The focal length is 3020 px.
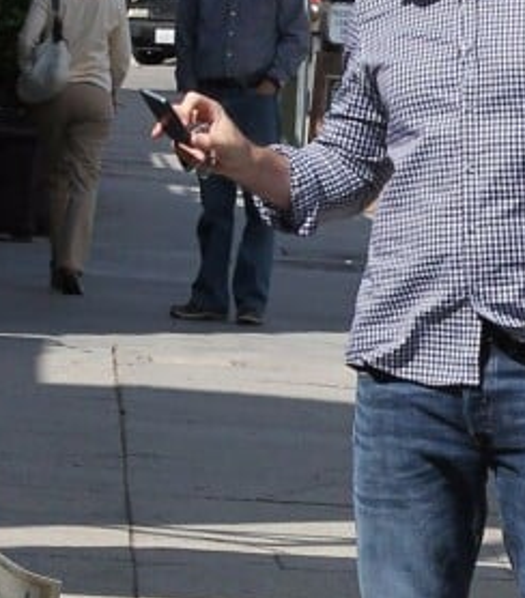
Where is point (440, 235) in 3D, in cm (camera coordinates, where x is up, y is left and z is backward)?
(10, -29, -491)

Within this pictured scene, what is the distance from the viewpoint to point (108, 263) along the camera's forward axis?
52.8 ft

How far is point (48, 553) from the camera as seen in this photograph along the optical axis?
838 cm

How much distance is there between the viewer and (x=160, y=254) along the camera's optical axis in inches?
662

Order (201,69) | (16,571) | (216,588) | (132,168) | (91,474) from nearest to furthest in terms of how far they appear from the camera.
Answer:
1. (16,571)
2. (216,588)
3. (91,474)
4. (201,69)
5. (132,168)

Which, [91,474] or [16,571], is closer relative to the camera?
[16,571]

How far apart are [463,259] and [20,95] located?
30.6ft

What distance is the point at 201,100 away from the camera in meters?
4.94

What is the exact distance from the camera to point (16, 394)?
36.6ft

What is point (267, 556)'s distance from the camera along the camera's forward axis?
8616mm

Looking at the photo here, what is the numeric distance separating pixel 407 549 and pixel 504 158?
0.66 meters

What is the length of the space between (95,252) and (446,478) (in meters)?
11.8

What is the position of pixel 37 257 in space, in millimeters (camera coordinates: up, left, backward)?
(220, 1177, -15811)

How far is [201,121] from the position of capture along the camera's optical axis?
4962 millimetres

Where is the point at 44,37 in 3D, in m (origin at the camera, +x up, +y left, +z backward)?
(1.21, 1.01, -13.94)

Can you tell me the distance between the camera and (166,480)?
9.70 meters

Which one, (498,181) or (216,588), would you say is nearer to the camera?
(498,181)

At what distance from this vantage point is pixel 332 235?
61.6 ft

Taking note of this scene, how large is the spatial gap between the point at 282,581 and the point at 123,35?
6.39m

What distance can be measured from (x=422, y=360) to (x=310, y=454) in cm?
546

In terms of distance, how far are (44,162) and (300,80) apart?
8000 mm

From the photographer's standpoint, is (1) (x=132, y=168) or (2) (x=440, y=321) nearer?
(2) (x=440, y=321)

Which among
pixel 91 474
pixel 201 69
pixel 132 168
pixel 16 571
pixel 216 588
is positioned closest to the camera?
pixel 16 571
